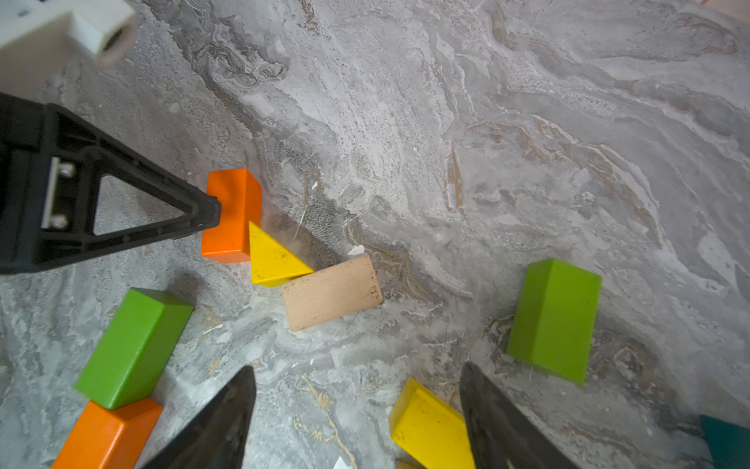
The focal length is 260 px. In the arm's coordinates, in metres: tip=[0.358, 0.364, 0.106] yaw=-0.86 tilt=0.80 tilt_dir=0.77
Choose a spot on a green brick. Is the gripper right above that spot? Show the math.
Green brick: at (123, 368)
Where the gripper would land: (369, 356)
Offset right in the picture ≈ -0.149 m
Offset up in the picture ≈ -0.005 m
Picture right, in the arm's axes = (cos(yaw), sin(yaw)) = (cos(-0.86), sin(-0.86)) = (0.652, -0.758)
Picture up, in the arm's axes = (-sin(yaw), cos(yaw)) = (0.758, 0.652)
Move = offset right * picture right + offset up * picture up = -0.149 * (0.652, -0.758) + (-0.005) * (0.758, 0.652) = (-0.101, 0.110) m
New position = tip + move = (0.358, 0.364) + (-0.101, 0.110) = (0.257, 0.474) m
Distance to move = sqrt((-0.101)^2 + 0.110^2) = 0.149 m
Lined up (within 0.02 m)? 0.149 >= 0.02, so no
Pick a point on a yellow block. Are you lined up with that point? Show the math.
Yellow block: at (277, 266)
Where the gripper would land: (369, 356)
Offset right in the picture ≈ -0.058 m
Offset up in the picture ≈ 0.052 m
Picture right, in the arm's axes = (cos(yaw), sin(yaw)) = (cos(-0.86), sin(-0.86)) = (0.652, -0.758)
Picture up, in the arm's axes = (-sin(yaw), cos(yaw)) = (0.758, 0.652)
Move = offset right * picture right + offset up * picture up = -0.058 * (0.652, -0.758) + 0.052 * (0.758, 0.652) = (0.002, 0.078) m
New position = tip + move = (0.358, 0.364) + (0.002, 0.078) = (0.360, 0.442) m
Distance to move = sqrt(0.002^2 + 0.078^2) = 0.078 m
Lined up (within 0.02 m)? 0.078 >= 0.02, so no
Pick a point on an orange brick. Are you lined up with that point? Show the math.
Orange brick: at (108, 437)
Where the gripper would land: (369, 356)
Offset right in the picture ≈ -0.150 m
Offset up in the picture ≈ -0.039 m
Picture right, in the arm's axes = (cos(yaw), sin(yaw)) = (cos(-0.86), sin(-0.86)) = (0.652, -0.758)
Picture up, in the arm's axes = (-sin(yaw), cos(yaw)) = (0.758, 0.652)
Move = offset right * picture right + offset up * picture up = -0.150 * (0.652, -0.758) + (-0.039) * (0.758, 0.652) = (-0.127, 0.088) m
New position = tip + move = (0.358, 0.364) + (-0.127, 0.088) = (0.231, 0.452) m
Distance to move = sqrt((-0.127)^2 + 0.088^2) = 0.155 m
Lined up (within 0.02 m)? 0.155 >= 0.02, so no
